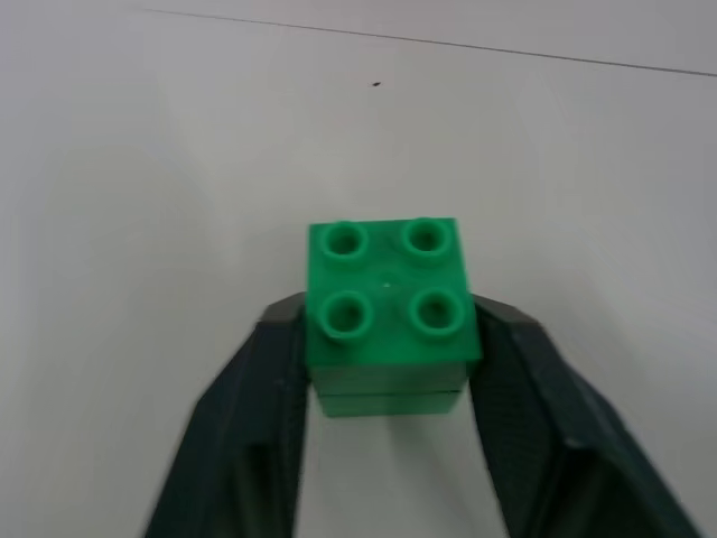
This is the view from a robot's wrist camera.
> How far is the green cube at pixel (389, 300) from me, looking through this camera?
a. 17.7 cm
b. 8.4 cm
b.
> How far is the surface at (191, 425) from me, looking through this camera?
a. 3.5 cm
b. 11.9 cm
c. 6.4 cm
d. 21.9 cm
c.
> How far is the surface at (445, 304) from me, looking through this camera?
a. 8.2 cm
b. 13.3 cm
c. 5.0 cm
a.
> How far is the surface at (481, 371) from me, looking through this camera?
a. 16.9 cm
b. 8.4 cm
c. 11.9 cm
b.
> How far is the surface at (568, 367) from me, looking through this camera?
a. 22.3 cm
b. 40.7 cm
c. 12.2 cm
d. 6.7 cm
d.
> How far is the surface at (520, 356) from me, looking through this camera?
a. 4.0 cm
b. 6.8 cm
b.
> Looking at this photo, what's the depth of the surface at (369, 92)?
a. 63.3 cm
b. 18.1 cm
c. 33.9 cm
b.
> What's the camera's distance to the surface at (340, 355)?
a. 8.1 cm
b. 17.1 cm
a.
